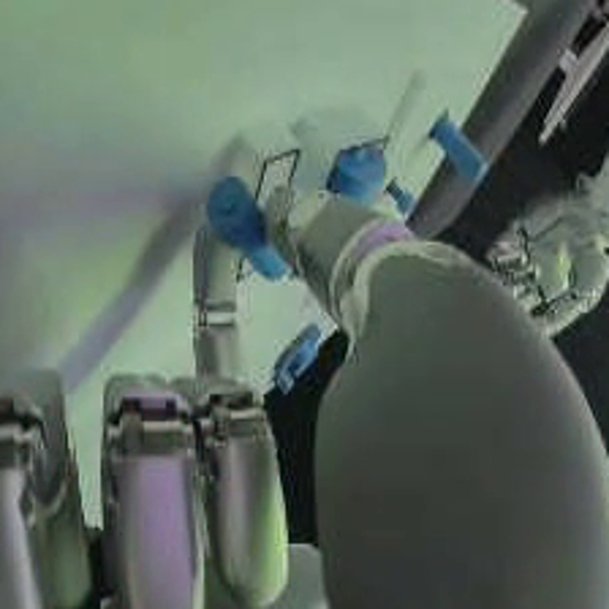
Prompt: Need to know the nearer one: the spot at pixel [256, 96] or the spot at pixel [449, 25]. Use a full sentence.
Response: The nearer to the camera, of the spot at pixel [256, 96] and the spot at pixel [449, 25], is the spot at pixel [256, 96].

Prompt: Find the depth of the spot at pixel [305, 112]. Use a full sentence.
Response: The camera is separated from the spot at pixel [305, 112] by 146 millimeters.

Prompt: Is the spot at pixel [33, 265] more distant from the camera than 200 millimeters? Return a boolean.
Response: false

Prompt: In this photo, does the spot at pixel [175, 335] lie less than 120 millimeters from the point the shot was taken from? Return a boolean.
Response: false

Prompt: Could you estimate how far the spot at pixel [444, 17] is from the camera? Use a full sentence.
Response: In camera coordinates, the spot at pixel [444, 17] has a depth of 173 millimeters.

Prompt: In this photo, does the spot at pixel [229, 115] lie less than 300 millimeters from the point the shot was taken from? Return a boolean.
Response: true

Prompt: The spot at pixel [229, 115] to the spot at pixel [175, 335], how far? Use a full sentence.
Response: The 3D distance between the spot at pixel [229, 115] and the spot at pixel [175, 335] comes to 100 millimeters.

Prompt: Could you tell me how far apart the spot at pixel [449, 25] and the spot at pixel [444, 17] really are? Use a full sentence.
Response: The 3D distance between the spot at pixel [449, 25] and the spot at pixel [444, 17] comes to 12 millimeters.

